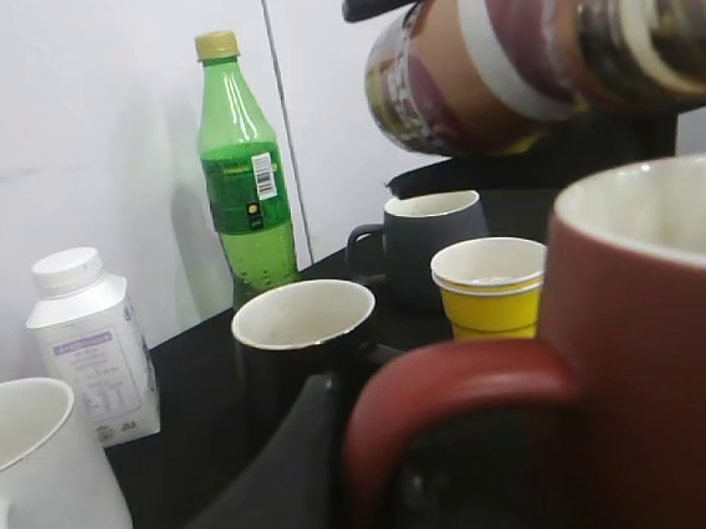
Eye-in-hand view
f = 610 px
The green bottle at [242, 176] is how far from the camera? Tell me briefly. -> 0.448 m from the camera.
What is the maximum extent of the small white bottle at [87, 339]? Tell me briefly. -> 0.125 m or so.
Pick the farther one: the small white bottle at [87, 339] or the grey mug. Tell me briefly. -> I think the grey mug.
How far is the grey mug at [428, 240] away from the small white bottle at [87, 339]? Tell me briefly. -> I get 0.246 m.
